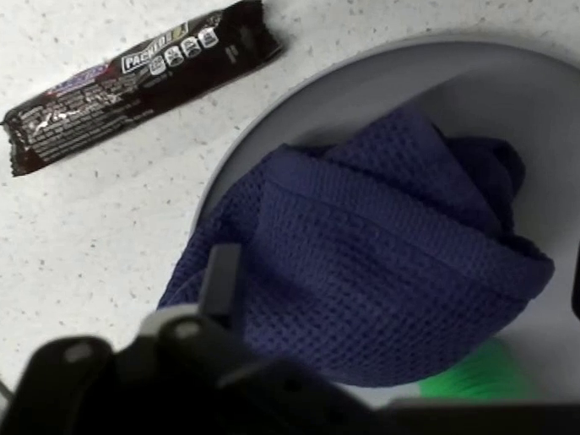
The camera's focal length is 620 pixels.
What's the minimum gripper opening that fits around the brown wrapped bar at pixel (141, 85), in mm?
32 mm

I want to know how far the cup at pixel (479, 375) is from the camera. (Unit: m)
0.342 m

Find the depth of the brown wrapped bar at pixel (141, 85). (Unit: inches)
10.6 in

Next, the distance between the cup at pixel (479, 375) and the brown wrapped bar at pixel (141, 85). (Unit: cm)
23.6 cm

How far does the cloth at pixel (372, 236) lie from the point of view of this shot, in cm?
25.4 cm

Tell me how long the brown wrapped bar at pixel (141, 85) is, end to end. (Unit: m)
0.131 m

